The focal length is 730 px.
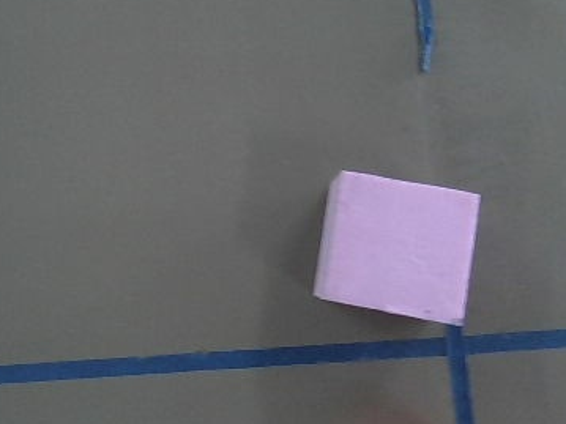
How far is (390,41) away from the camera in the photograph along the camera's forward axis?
1.316 ft

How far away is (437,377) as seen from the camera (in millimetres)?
389

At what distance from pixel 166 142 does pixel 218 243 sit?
6.2 cm

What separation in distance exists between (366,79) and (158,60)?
0.372 ft

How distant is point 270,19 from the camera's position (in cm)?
40.0

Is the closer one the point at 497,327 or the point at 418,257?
the point at 418,257

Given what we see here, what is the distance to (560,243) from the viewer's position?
0.397m

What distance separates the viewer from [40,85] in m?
0.393

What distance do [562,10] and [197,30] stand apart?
19.6 centimetres

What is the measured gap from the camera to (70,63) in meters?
0.395

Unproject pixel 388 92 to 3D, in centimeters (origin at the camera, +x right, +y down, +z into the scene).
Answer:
(5.6, -6.4, 39.9)

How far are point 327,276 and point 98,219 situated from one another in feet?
0.443

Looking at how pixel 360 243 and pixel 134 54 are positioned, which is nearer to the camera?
pixel 360 243

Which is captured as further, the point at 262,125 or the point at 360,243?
the point at 262,125

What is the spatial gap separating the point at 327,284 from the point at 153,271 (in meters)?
0.106

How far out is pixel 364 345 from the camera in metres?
0.389

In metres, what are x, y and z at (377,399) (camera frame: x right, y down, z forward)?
(0.049, 0.098, 0.387)

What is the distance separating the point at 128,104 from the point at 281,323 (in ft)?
0.474

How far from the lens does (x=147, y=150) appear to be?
1.290ft

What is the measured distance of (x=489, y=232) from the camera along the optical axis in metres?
0.396

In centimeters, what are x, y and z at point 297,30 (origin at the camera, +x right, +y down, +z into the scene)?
(0.7, -9.8, 40.0)
